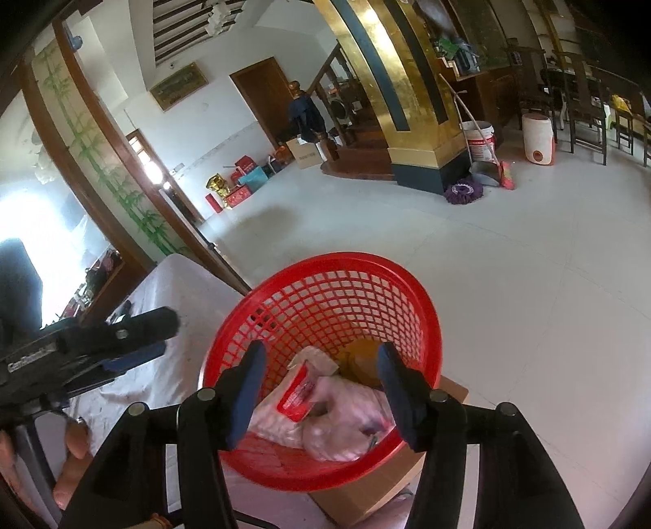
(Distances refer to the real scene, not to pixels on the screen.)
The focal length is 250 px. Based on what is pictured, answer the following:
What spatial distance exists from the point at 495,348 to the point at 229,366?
95.7 centimetres

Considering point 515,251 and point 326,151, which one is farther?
point 326,151

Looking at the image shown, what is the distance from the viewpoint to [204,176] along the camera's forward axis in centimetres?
373.5

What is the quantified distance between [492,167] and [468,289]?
1.084 m

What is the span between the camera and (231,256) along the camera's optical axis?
2454 millimetres

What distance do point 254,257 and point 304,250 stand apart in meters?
0.573

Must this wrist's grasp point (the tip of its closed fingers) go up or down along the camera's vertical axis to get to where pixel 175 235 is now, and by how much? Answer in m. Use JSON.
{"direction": "up", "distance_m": 0.249}

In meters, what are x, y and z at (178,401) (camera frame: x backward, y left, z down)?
(-0.236, 0.167, 0.142)

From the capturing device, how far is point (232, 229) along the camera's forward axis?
3023mm

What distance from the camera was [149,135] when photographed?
115.71 inches

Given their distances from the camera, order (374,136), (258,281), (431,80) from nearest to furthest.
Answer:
(431,80), (258,281), (374,136)

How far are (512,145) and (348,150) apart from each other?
177.8cm

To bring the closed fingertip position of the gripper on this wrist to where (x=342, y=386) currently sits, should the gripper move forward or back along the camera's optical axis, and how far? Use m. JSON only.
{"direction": "forward", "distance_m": 0.118}

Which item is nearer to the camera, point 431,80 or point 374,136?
point 431,80

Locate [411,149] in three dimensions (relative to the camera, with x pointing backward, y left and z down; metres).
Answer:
(-1.480, -0.633, -0.914)

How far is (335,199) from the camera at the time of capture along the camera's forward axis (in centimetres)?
222.4

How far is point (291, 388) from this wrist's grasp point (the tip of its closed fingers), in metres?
0.137

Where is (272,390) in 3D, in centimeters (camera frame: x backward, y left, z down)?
(-26.8, 5.6, 12.6)

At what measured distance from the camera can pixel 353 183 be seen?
229.0 centimetres

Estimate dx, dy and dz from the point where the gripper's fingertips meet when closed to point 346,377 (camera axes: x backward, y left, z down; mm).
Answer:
(-168, -32, 85)

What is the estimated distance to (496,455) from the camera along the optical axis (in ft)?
0.146

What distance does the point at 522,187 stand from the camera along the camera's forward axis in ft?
3.981

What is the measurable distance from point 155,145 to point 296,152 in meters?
2.510

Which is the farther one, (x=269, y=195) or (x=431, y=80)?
(x=269, y=195)

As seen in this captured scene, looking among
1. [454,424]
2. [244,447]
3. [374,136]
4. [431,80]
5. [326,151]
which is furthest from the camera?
[326,151]

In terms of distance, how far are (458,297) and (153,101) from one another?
4.917m

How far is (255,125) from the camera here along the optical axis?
12.443 ft
